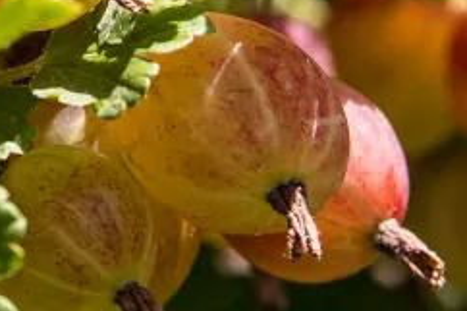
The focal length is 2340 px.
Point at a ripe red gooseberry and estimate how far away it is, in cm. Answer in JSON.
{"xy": [238, 134], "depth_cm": 20.6}
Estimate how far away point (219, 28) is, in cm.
21.1
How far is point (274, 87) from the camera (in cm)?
20.7
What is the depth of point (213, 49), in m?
0.209
